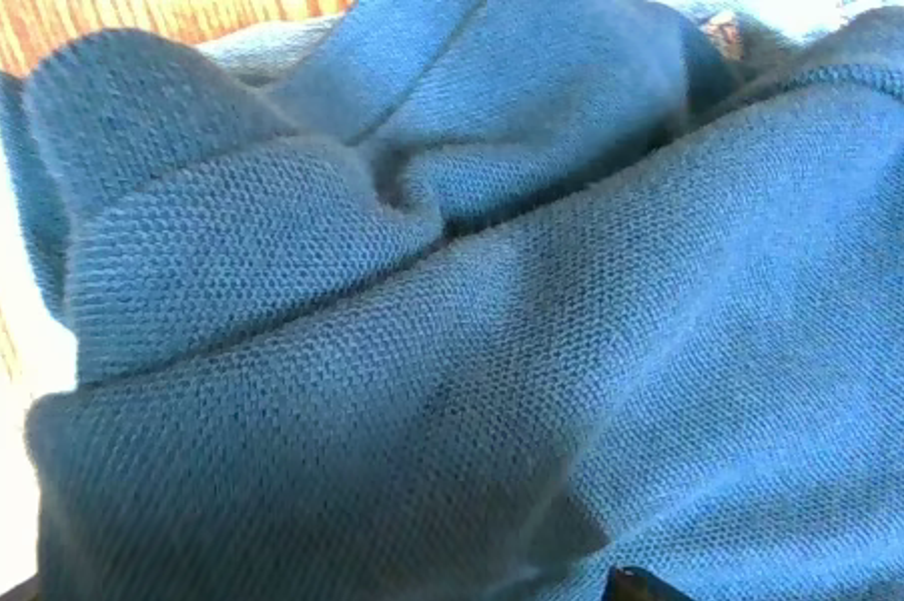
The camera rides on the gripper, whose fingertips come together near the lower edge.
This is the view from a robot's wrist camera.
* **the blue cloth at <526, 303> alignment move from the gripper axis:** right: 2.4 centimetres / up: 3.9 centimetres
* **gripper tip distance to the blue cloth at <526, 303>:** 4.9 centimetres
